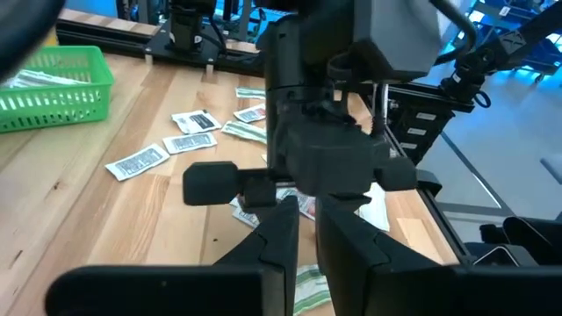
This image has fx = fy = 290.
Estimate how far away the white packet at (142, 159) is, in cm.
31.6
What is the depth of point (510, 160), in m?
2.31
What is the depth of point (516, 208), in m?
1.82
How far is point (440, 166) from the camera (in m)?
2.05
